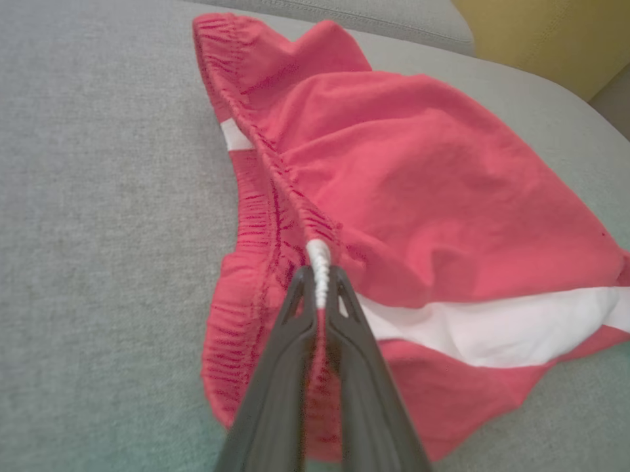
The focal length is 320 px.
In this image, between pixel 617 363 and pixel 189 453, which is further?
pixel 617 363

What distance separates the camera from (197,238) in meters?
0.139

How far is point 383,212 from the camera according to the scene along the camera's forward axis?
0.139 m

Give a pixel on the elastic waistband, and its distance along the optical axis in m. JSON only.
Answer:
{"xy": [319, 262], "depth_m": 0.100}

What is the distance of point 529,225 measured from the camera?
0.552 ft

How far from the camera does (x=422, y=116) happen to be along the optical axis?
0.161 m

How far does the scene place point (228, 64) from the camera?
6.43 inches

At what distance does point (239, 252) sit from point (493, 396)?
11.6 centimetres

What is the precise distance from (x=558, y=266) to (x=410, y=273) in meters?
0.101

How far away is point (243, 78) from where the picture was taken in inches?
6.58

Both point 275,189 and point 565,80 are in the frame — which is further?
point 565,80

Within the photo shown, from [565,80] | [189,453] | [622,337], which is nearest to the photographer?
[189,453]

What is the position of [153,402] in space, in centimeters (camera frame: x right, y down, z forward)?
(-5.5, 5.6, 10.5)

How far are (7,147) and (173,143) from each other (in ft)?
0.226

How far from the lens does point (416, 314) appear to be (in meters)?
0.137

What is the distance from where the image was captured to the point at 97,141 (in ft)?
0.498

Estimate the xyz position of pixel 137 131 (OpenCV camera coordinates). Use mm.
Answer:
(-89, -52, 162)

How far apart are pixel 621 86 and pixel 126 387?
100.7cm
